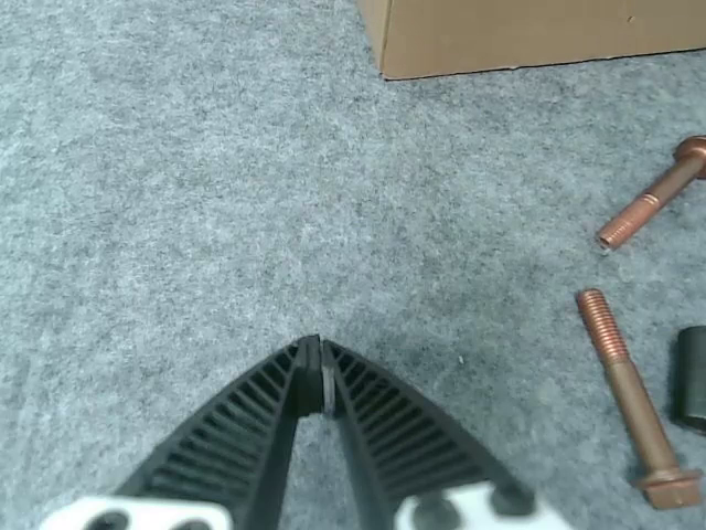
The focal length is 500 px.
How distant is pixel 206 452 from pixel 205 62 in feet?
0.673

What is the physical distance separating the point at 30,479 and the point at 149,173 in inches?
4.68

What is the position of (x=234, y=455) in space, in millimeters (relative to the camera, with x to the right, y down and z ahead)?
(-20, 33, 86)

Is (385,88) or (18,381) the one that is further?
(385,88)

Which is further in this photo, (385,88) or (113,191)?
(385,88)

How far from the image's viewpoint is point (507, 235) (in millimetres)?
204

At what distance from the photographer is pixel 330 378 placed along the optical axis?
115 millimetres

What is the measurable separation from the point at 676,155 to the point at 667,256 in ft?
0.174

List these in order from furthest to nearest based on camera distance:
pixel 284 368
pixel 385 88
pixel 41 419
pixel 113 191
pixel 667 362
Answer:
pixel 385 88 → pixel 113 191 → pixel 667 362 → pixel 41 419 → pixel 284 368

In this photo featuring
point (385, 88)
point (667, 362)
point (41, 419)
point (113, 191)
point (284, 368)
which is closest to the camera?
point (284, 368)

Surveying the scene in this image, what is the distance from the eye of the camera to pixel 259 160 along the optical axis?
0.706 ft

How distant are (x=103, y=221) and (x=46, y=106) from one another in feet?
0.227

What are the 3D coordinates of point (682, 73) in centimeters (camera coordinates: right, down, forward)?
(16.9, -9.8, 25.4)

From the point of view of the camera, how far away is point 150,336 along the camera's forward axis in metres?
0.178

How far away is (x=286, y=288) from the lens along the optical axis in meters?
0.189

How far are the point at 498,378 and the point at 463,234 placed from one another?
0.059 metres

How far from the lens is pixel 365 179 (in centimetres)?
21.4

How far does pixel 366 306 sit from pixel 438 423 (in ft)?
0.316

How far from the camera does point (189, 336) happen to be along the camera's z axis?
0.585 feet

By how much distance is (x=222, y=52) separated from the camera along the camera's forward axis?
0.798 ft

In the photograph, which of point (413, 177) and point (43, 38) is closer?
point (413, 177)

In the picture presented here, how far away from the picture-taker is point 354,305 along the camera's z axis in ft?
0.614

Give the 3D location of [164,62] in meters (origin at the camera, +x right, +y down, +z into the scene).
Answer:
(-0.089, -0.096, 0.238)
